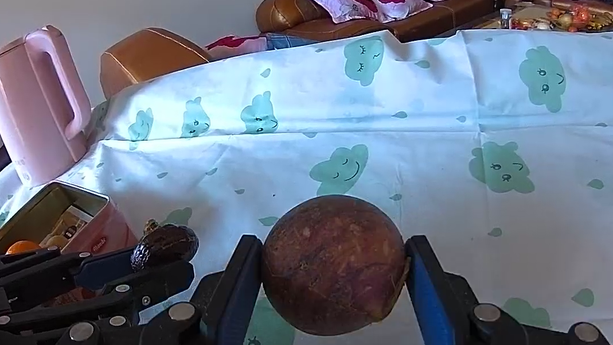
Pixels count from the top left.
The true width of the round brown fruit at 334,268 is 1.8 inches.
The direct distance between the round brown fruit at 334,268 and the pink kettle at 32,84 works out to 20.1 inches.
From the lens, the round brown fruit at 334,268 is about 3.9 inches away.
